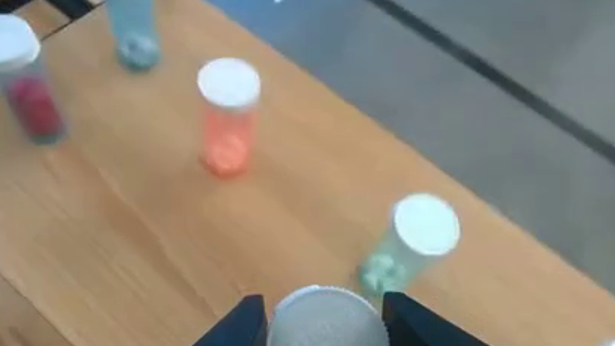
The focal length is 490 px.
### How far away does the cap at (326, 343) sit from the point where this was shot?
9.2 centimetres

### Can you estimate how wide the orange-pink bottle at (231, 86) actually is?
2.2 centimetres

